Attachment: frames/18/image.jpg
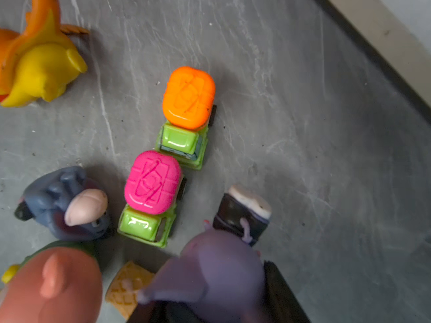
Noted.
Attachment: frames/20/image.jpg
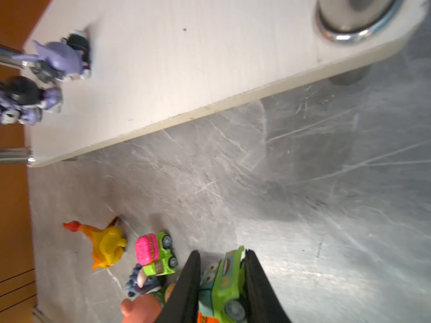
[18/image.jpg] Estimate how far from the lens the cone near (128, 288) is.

12.0 cm.

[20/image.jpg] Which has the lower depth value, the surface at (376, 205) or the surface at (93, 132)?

The surface at (376, 205).

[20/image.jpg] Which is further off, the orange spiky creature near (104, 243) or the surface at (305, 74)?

The orange spiky creature near (104, 243).

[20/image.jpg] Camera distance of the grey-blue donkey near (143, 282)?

22.6 cm.

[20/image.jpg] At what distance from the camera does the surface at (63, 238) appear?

43.2 cm.

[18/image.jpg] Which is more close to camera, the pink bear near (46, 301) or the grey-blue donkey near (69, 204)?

The pink bear.

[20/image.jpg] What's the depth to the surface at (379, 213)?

12.0 cm.

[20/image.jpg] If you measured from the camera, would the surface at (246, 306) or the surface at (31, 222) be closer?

The surface at (246, 306).

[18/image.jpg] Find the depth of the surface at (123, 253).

14.1 cm.

